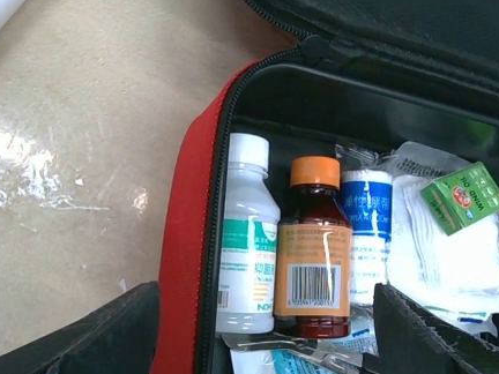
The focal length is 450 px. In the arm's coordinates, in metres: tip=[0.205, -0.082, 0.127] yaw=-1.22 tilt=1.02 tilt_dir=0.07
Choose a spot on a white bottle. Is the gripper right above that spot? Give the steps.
White bottle: pixel (246, 239)
Going straight down, the gripper lands at: (186, 283)
Gap right in the image ≈ 0.019 m
Gap up in the image ≈ 0.022 m
Image right, in the arm's axes = (cos(yaw), sin(yaw)) = (cos(-1.22), sin(-1.22)) = (0.344, -0.939)
Image up, in the arm's axes = (-sin(yaw), cos(yaw)) = (0.939, 0.344)
Move = gap right × image right + gap up × image up = 0.019 × (0.344, -0.939) + 0.022 × (0.939, 0.344) = (0.027, -0.010) m
New position = tip + move = (0.205, -0.082) + (0.027, -0.010) = (0.232, -0.092) m
Length of the move = √(0.027² + (-0.010)²) = 0.029 m
Lined up (within 0.02 m)? 0.029 ≥ 0.02, so no
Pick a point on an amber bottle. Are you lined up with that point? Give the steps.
Amber bottle: pixel (313, 251)
Going straight down, the gripper lands at: (186, 283)
Gap right in the image ≈ 0.057 m
Gap up in the image ≈ 0.018 m
Image right, in the arm's axes = (cos(yaw), sin(yaw)) = (cos(-1.22), sin(-1.22)) = (0.344, -0.939)
Image up, in the arm's axes = (-sin(yaw), cos(yaw)) = (0.939, 0.344)
Move = gap right × image right + gap up × image up = 0.057 × (0.344, -0.939) + 0.018 × (0.939, 0.344) = (0.037, -0.047) m
New position = tip + move = (0.205, -0.082) + (0.037, -0.047) = (0.242, -0.129) m
Length of the move = √(0.037² + (-0.047)²) = 0.060 m
Lined up (within 0.02 m)? 0.060 ≥ 0.02, so no
